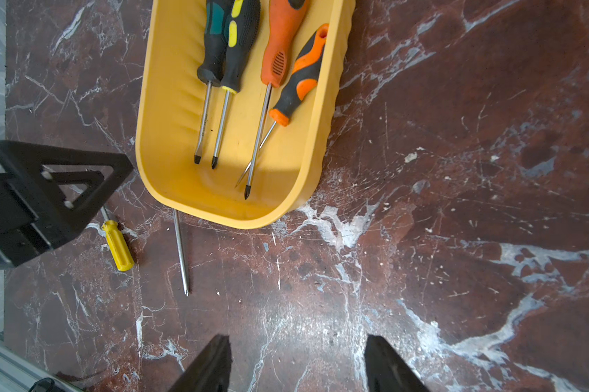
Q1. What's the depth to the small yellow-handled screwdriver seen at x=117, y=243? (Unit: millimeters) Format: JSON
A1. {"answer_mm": 299}

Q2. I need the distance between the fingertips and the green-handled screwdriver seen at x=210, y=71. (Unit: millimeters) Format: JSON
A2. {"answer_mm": 233}

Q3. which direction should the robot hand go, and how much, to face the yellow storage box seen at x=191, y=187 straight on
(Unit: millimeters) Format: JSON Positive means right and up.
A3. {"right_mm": -103, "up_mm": 4}

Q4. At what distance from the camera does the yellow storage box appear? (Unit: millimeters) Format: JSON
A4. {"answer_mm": 229}

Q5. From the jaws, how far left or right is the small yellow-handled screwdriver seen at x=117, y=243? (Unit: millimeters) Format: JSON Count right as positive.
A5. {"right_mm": -229}

